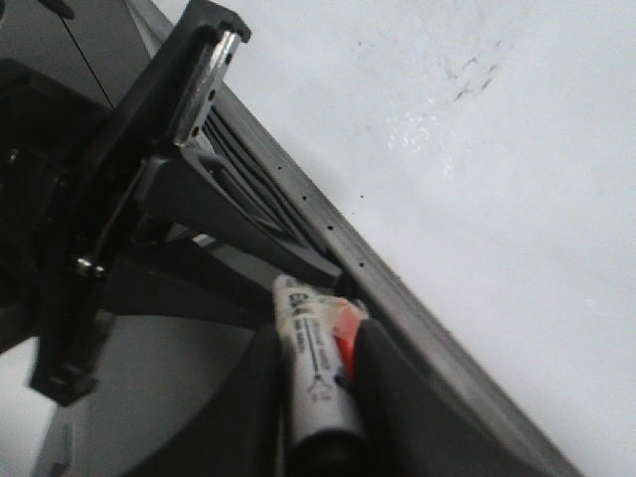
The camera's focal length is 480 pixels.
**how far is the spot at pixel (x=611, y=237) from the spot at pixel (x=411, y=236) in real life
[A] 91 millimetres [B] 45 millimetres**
[A]

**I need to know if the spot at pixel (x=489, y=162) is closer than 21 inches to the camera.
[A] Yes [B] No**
[A]

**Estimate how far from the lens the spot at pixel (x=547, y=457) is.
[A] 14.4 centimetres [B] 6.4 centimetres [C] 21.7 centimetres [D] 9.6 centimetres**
[B]

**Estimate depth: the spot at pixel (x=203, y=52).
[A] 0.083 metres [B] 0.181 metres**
[B]

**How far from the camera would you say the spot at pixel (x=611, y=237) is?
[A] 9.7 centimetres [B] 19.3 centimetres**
[B]

